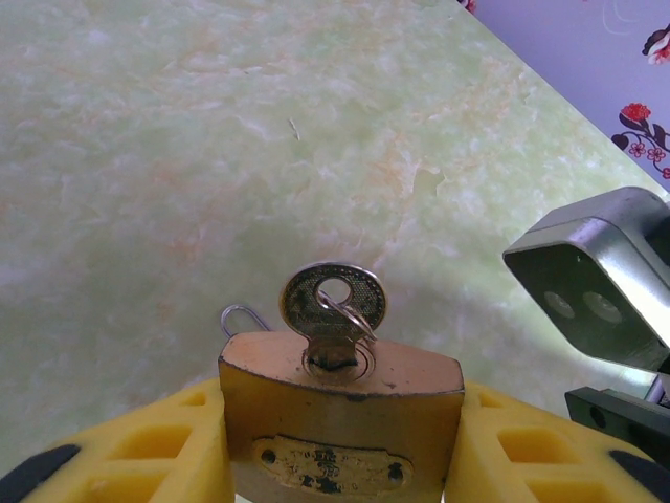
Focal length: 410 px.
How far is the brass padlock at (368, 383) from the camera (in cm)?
7.8
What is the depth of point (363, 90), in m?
0.454
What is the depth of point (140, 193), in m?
0.334
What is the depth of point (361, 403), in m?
0.073
